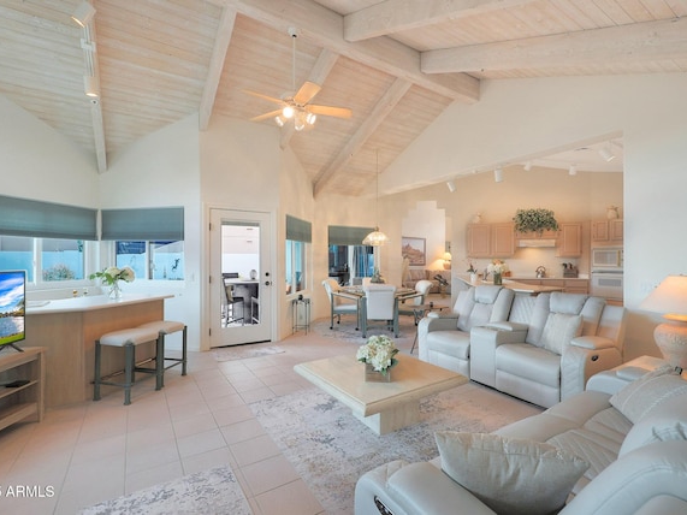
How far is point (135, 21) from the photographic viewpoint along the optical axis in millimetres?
3562

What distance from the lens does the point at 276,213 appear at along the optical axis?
5.62 metres

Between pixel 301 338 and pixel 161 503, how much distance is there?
3.87 metres

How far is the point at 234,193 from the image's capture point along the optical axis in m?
5.29

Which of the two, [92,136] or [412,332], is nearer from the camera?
[92,136]

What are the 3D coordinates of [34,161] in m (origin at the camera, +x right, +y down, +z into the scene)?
(-3.98, -1.24, 4.58)

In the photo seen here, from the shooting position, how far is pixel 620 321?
318cm

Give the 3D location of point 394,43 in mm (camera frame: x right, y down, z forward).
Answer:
(599, -2512, 4059)

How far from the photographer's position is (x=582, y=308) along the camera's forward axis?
11.1 ft

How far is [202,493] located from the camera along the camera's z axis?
81.2 inches

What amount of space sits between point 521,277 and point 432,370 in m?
6.24

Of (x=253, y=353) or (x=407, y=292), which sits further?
(x=407, y=292)

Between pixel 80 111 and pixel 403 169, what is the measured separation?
5138 mm

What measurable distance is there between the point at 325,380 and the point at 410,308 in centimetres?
385

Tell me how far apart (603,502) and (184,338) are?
4091 millimetres

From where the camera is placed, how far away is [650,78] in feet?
11.1

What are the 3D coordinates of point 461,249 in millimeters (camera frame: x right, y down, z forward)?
(3027, -202, 8788)

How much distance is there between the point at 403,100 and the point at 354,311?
146 inches

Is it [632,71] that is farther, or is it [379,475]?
[632,71]

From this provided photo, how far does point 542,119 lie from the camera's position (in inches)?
172

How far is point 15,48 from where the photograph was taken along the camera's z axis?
374 cm

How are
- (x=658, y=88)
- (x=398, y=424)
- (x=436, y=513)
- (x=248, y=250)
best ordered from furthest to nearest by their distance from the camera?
(x=248, y=250) > (x=658, y=88) > (x=398, y=424) > (x=436, y=513)

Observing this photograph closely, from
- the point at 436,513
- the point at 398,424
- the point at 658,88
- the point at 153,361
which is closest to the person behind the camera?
the point at 436,513
